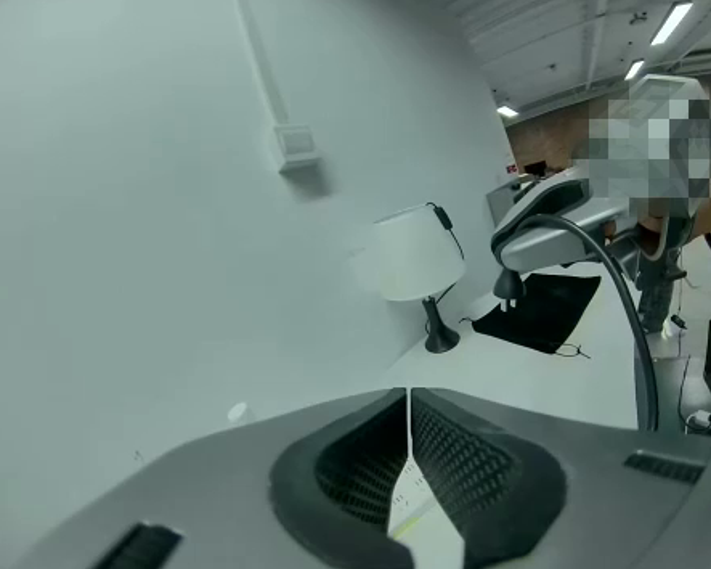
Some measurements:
Query: Which one's further back, the surface at (328, 95) or the surface at (272, 211)?
Result: The more distant is the surface at (328, 95).
Query: Between the surface at (252, 359) and the surface at (576, 184), what's the distance, in centimetres?
Result: It comes to 50.9 cm.
Query: How far is the surface at (249, 415) from me, looking through this camera, in centimetres?
Result: Roughly 29.9 cm from the viewpoint.
